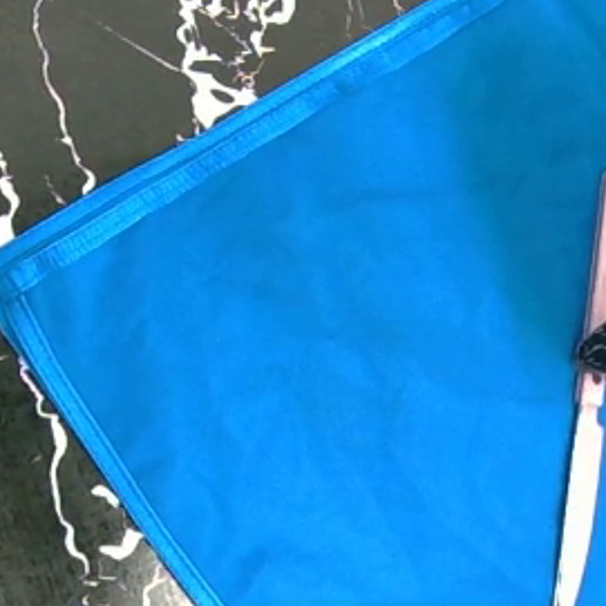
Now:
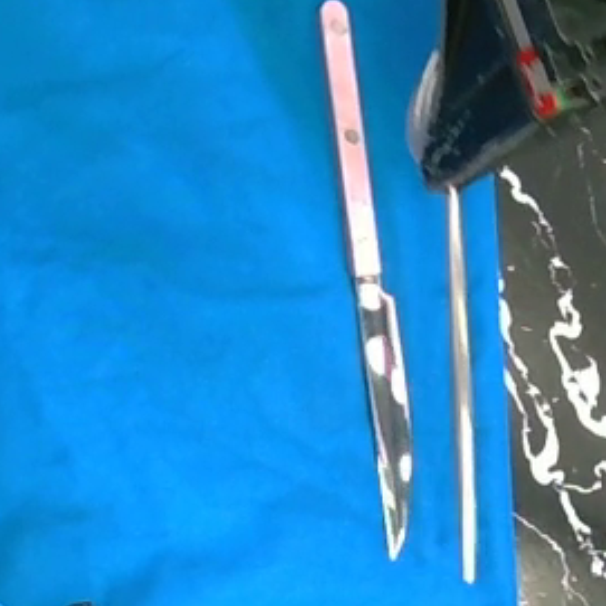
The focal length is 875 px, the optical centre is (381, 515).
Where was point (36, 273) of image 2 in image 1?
[324, 347]
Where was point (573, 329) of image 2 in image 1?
out of view
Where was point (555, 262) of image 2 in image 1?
out of view
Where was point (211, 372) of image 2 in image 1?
[442, 456]
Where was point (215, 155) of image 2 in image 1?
[484, 271]
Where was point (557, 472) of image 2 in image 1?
out of view
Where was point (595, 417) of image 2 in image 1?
out of view
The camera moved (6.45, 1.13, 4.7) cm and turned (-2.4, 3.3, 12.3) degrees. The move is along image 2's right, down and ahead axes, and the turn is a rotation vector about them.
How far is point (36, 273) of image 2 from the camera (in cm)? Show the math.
Same point in image 1: (324, 347)
Lens distortion: small
Corrected for the turn = (324, 347) rotated by (2.4, -3.3, -12.3) degrees = (234, 329)
Shift in x = 234 - 36 = 198 px
Pixels from centre = 234 - 381 = -147 px
Depth = (focal length · move right - pixels from centre · move ahead) / shift = (875 · 6.45 - (-147) · 4.7) / 198 = (5643.75 - (-690.9)) / 198 = 6334.65 / 198 = 32.0 cm
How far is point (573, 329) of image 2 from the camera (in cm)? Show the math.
Same point in image 1: out of view, so can't triangulate
Estimated depth ≈ 43.0 cm
